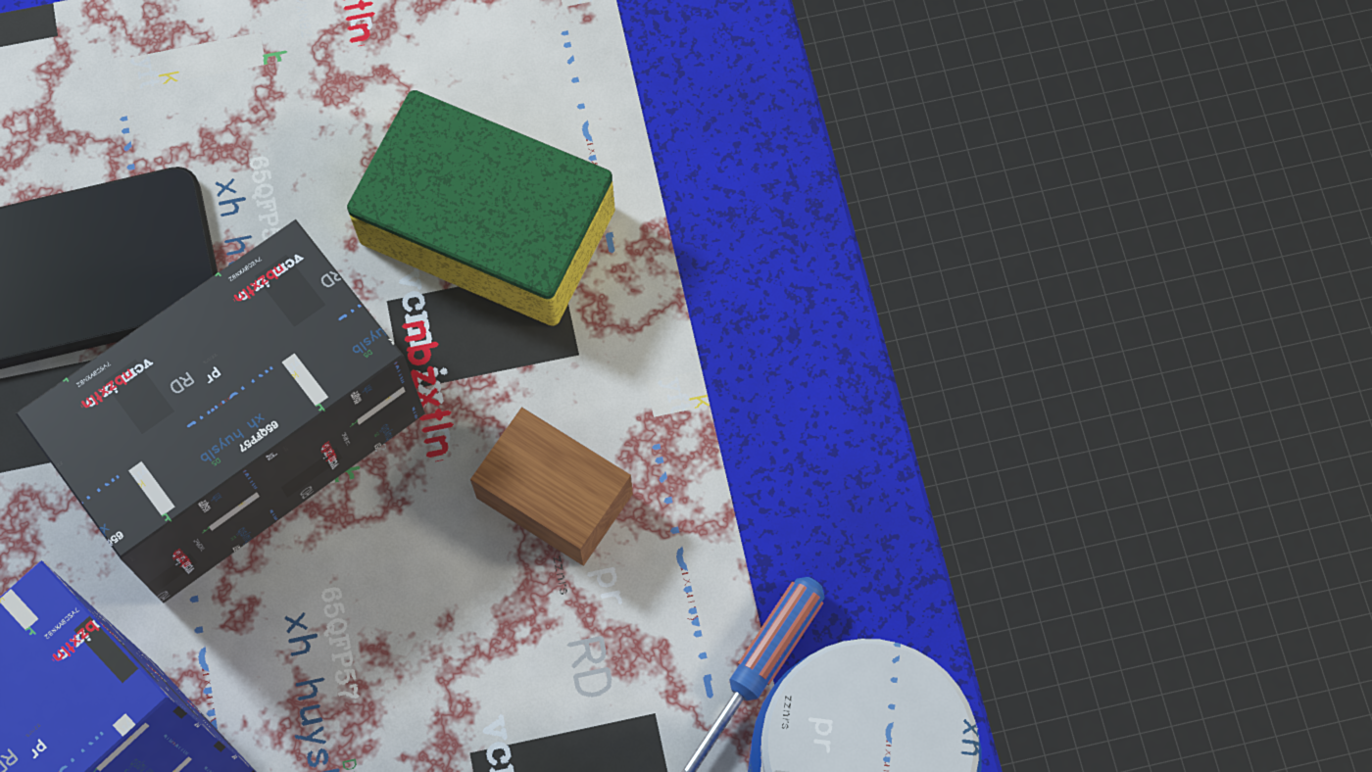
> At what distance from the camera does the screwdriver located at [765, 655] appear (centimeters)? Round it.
87 cm
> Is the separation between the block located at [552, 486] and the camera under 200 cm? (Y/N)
Y
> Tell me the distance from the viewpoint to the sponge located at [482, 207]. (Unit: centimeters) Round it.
90 cm
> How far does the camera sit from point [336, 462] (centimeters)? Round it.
89 cm
